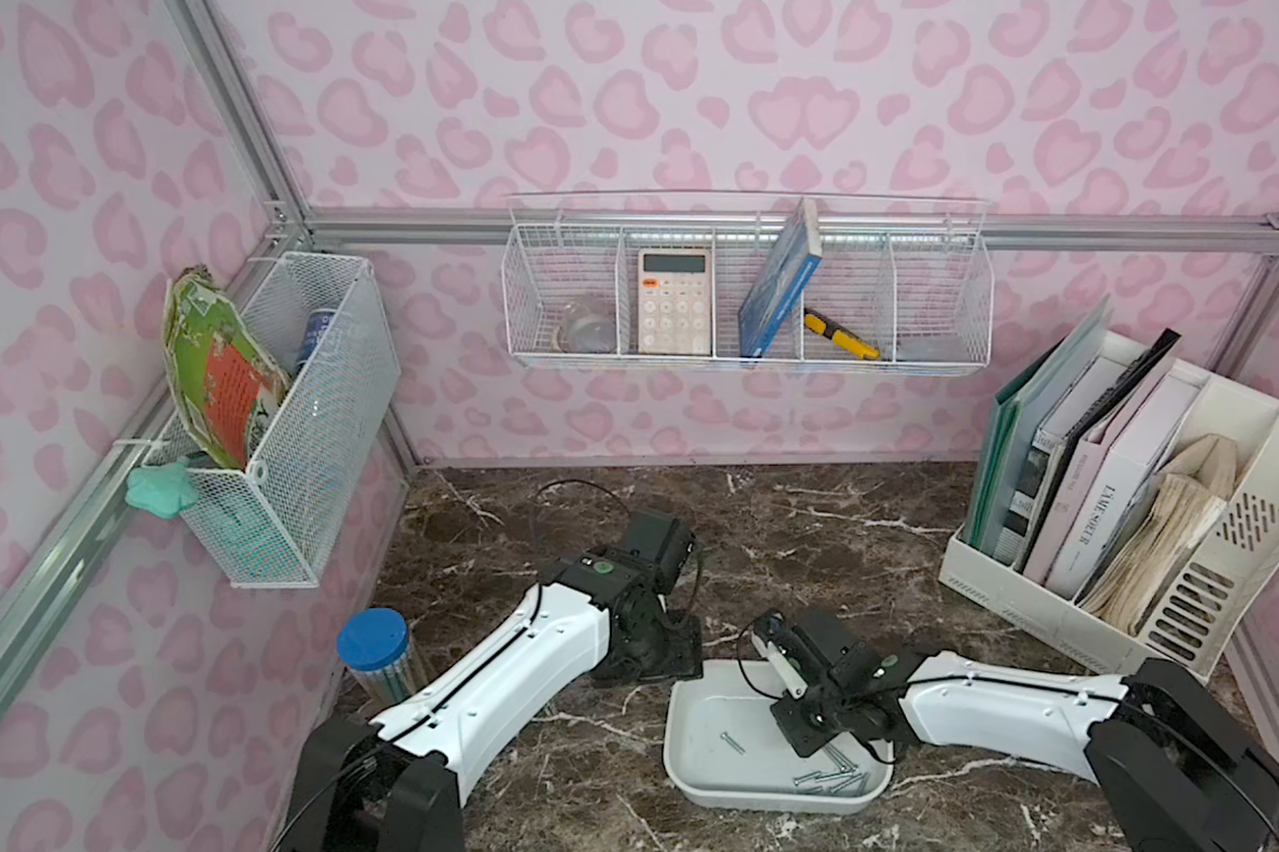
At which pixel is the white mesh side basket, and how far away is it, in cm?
(275, 519), 74.3 cm
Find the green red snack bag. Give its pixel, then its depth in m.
(222, 374), 0.768 m
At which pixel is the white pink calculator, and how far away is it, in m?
(673, 285), 0.966 m
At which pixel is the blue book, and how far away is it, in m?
(798, 251), 0.883 m
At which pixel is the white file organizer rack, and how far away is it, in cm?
(1217, 541), 106.2 cm
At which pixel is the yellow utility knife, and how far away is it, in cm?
(815, 323), 100.6 cm
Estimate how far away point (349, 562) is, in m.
1.12
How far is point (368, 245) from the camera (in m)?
1.00
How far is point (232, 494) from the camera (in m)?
0.72
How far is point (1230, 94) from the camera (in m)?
0.88
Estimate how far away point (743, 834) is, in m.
0.88
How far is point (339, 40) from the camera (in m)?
0.83
